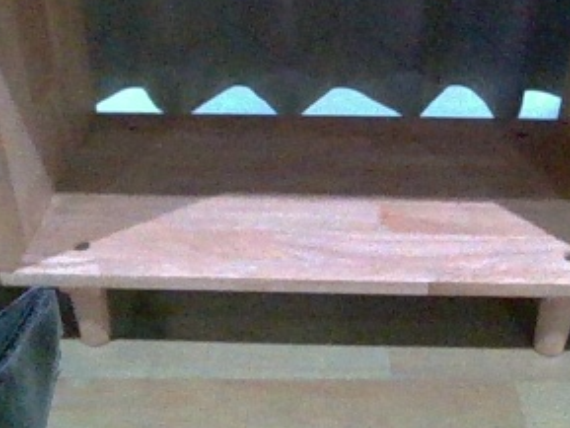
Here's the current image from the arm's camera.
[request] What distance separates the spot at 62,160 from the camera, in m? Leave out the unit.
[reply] 0.825
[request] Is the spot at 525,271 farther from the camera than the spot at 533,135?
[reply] Nope
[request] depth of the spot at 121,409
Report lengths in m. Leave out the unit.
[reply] 0.800
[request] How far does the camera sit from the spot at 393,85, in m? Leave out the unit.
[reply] 0.906
